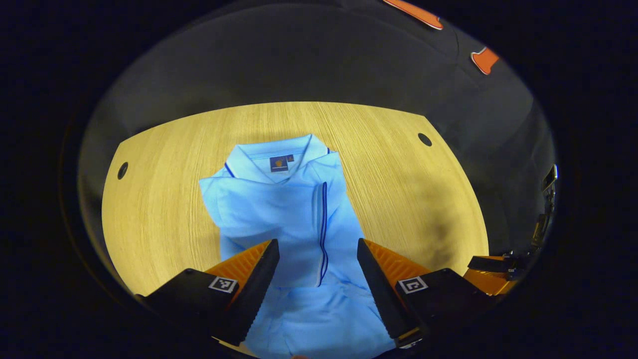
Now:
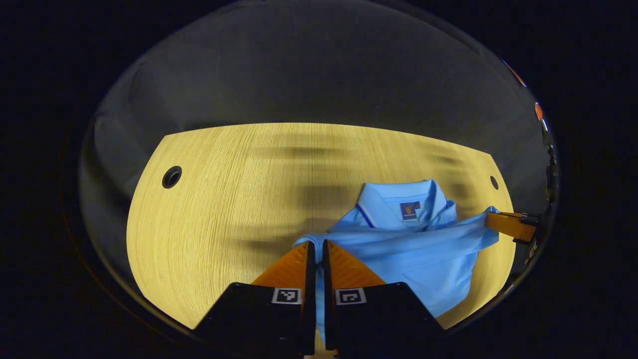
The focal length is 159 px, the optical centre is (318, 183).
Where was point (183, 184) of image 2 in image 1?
[130, 174]
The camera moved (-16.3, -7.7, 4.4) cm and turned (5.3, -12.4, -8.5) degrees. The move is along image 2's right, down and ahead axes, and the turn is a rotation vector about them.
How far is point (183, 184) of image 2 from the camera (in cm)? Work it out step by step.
Match in image 1: (130, 174)
Lens distortion: too large to triangulate
Estimated depth ≈ 23.6 cm
